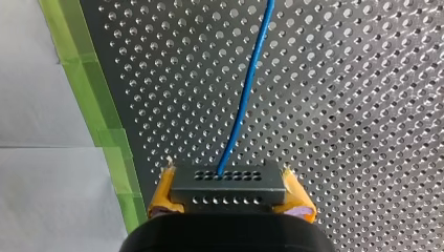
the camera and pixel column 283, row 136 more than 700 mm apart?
nope
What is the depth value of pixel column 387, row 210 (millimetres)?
Looks like 448 mm.
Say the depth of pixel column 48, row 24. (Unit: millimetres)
381 mm or so.
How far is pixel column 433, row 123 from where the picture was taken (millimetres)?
Roughly 382 mm.
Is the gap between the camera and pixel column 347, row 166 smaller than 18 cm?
nope
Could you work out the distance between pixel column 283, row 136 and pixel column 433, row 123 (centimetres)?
It's about 17.9 cm.
